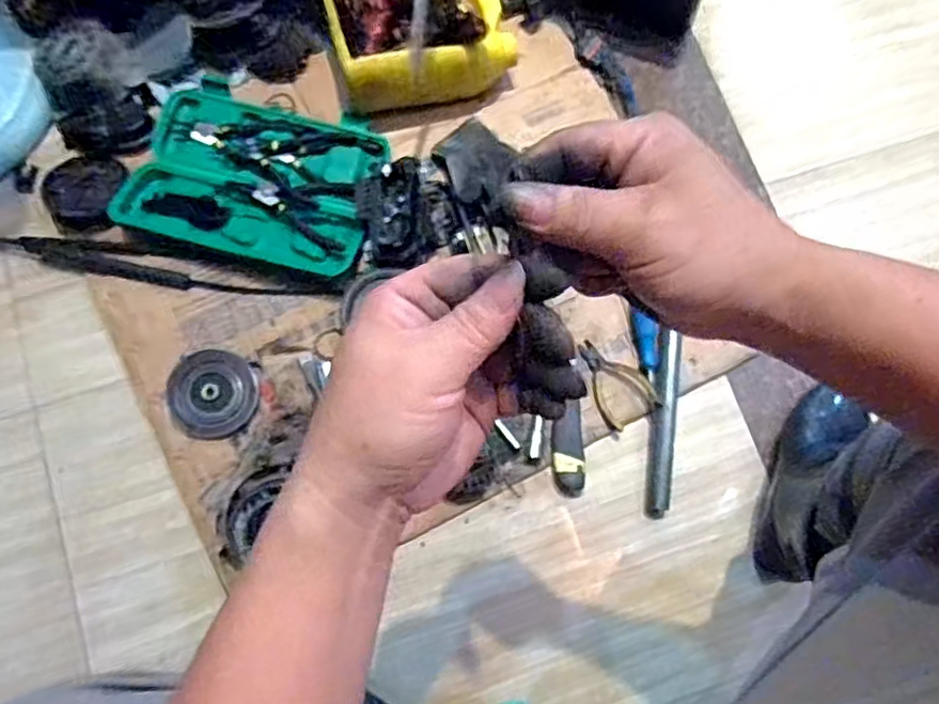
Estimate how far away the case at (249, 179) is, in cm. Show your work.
Edges: (129, 175), (361, 250)
Physical span across the line of sight ~ 30.5 cm
Span in pixels = sqrt((361 - 129)**2 + (250 - 175)**2) = 244 px
Focal length ~ 680 px
Distance = focal length * physical span / span in pixels = 680 * 30.5 / 244 = 85.0 cm
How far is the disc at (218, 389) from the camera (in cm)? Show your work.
Edges: (165, 395), (261, 395)
Physical span across the line of sight ~ 11.2 cm
Span in pixels = 261 - 165 = 96 px
Distance = focal length * physical span / span in pixels = 680 * 11.2 / 96 = 79.3 cm
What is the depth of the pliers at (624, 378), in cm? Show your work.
Edges: (581, 343), (627, 424)
Physical span across the line of sight ~ 11.2 cm
Span in pixels = sqrt((627 - 581)**2 + (424 - 343)**2) = 93 px
Distance = focal length * physical span / span in pixels = 680 * 11.2 / 93 = 81.9 cm
